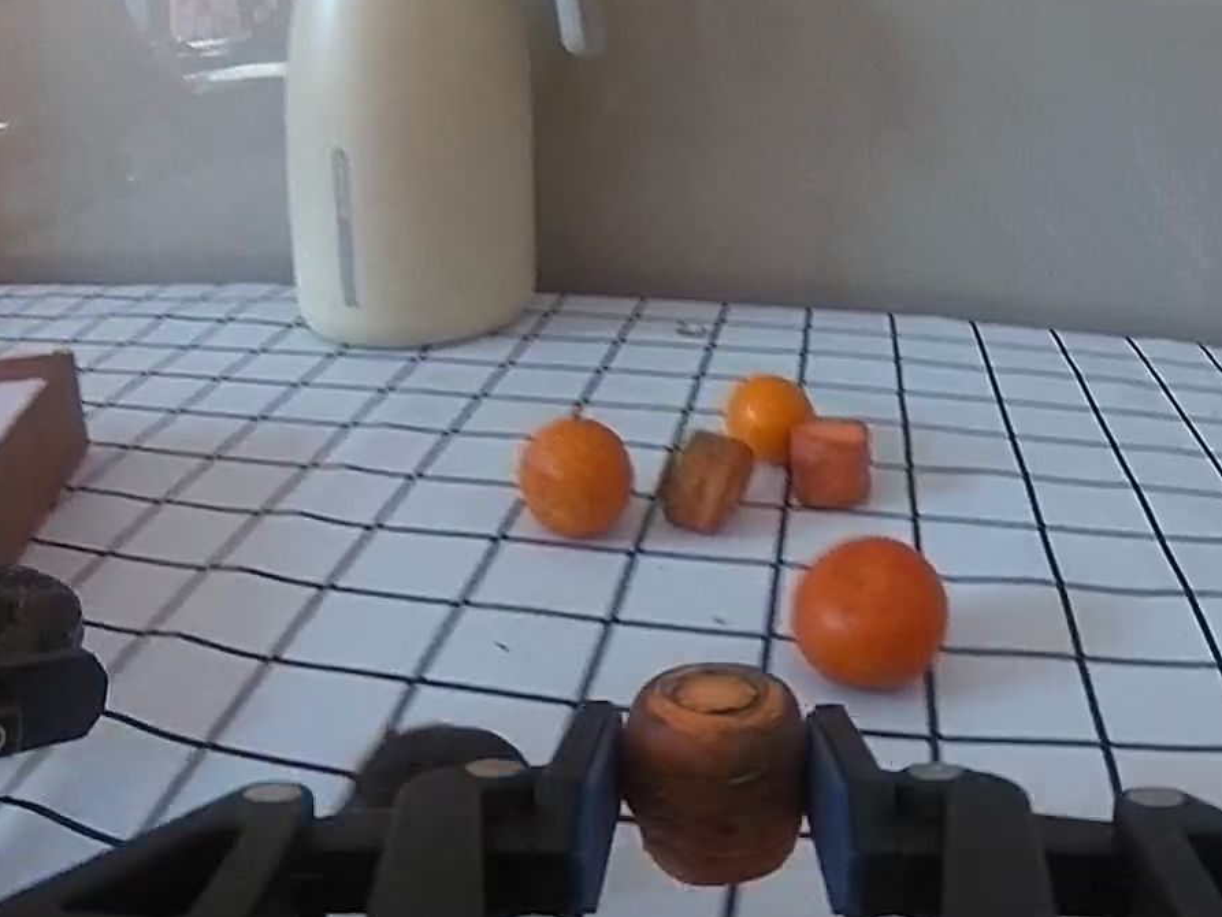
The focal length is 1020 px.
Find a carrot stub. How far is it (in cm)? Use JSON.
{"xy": [713, 772], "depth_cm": 12.9}
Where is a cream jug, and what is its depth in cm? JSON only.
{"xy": [408, 106], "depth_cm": 45.9}
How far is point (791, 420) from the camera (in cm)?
39.2
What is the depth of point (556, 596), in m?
0.32
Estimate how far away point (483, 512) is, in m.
0.37
